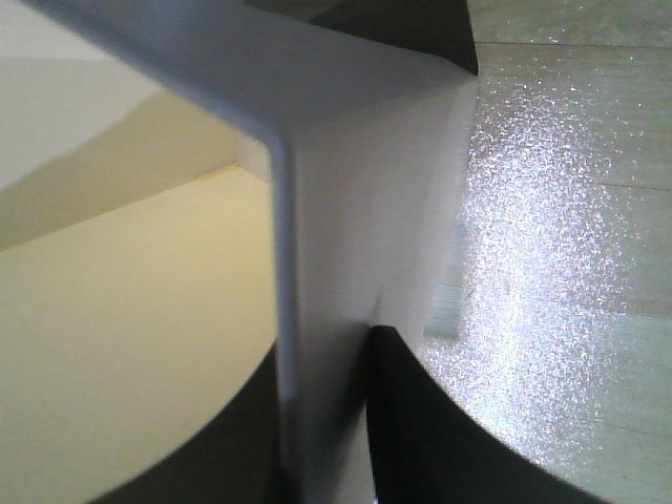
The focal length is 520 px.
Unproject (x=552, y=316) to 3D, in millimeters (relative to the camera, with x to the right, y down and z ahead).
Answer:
(233, 88, 567)

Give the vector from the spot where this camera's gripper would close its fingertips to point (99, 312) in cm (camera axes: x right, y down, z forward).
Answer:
(-13.8, 1.4, 18.1)

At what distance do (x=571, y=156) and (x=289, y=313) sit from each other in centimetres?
47.8

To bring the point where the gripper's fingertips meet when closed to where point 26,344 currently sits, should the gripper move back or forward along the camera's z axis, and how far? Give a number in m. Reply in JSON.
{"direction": "forward", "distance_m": 0.147}

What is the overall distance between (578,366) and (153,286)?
18.07 inches

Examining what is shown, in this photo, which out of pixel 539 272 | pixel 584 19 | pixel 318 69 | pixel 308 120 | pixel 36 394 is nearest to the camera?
pixel 308 120

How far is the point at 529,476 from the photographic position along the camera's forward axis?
6.4 centimetres

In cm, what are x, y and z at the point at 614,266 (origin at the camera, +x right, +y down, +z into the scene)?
(28.3, 3.1, 53.7)

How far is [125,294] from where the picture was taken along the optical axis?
323mm

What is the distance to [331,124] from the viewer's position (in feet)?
0.214

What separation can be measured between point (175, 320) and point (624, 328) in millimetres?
464

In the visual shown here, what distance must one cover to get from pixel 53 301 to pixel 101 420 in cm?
11.8

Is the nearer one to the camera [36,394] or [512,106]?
[36,394]

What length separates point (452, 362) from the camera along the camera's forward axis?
0.612 metres

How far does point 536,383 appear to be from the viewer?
23.11 inches

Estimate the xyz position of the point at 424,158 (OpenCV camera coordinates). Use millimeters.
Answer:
(21, -19, 127)

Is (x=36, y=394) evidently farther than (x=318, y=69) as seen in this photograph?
Yes

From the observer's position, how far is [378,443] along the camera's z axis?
0.326ft

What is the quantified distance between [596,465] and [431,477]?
0.634 meters

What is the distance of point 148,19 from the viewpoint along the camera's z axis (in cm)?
7.5

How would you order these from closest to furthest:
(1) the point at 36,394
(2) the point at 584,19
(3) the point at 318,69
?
1. (3) the point at 318,69
2. (1) the point at 36,394
3. (2) the point at 584,19

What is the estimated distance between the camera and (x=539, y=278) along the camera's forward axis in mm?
563

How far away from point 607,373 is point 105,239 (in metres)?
0.513

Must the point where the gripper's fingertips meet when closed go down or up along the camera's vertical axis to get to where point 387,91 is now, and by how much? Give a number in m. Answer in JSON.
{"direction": "up", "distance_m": 0.056}

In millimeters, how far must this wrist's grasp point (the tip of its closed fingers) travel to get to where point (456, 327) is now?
505

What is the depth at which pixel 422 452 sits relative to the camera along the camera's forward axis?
7.0 centimetres

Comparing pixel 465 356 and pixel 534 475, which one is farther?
pixel 465 356
